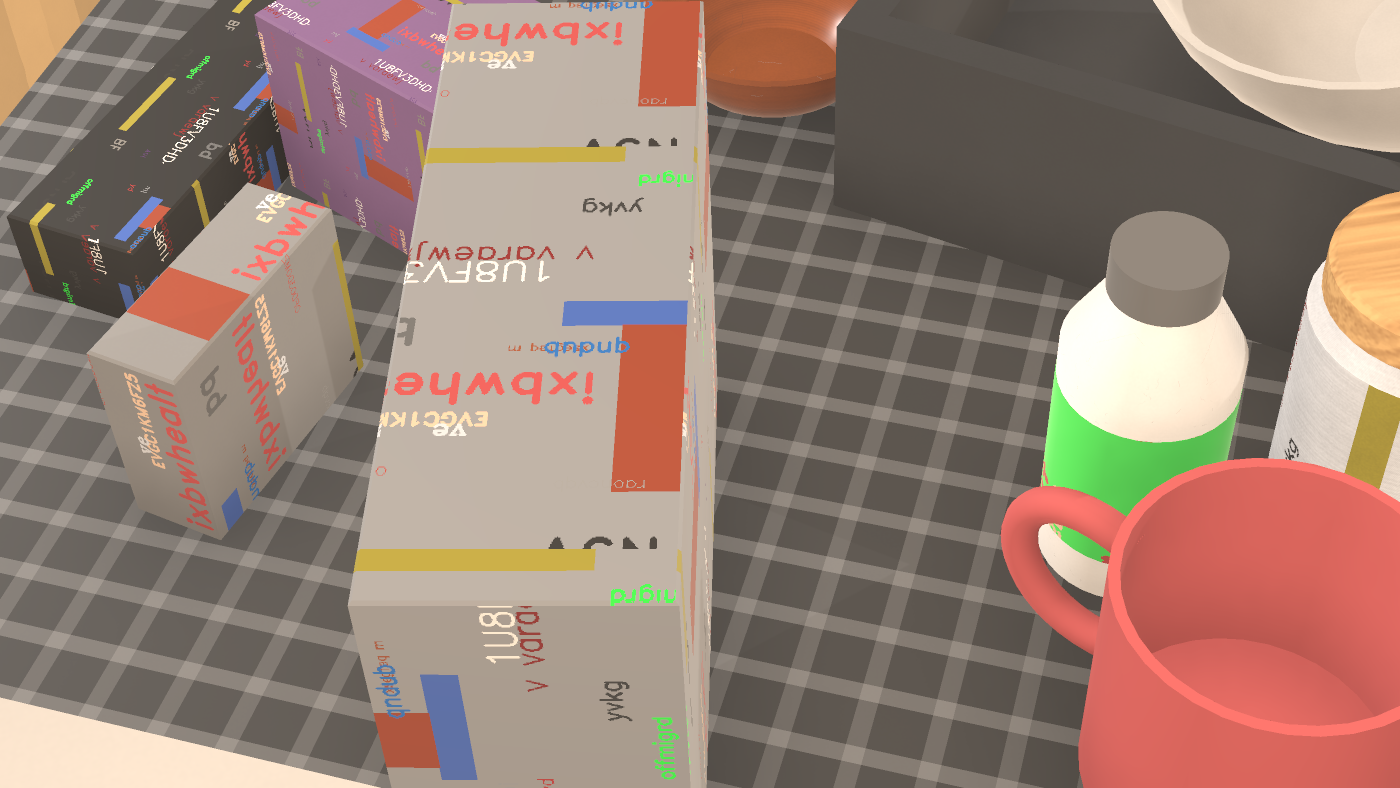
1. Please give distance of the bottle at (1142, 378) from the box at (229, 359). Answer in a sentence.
The bottle at (1142, 378) and the box at (229, 359) sit about 10.0 inches from each other.
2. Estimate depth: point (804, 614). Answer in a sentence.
Looking through the camera, point (804, 614) is about 24.3 inches away.
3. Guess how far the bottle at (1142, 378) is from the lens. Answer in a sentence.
Looking through the camera, the bottle at (1142, 378) is about 22.0 inches away.
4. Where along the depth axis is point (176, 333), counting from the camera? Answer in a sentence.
Measured from the camera, point (176, 333) is 23.9 inches away.
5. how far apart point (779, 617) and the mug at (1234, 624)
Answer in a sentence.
The direct distance between point (779, 617) and the mug at (1234, 624) works out to 5.0 inches.
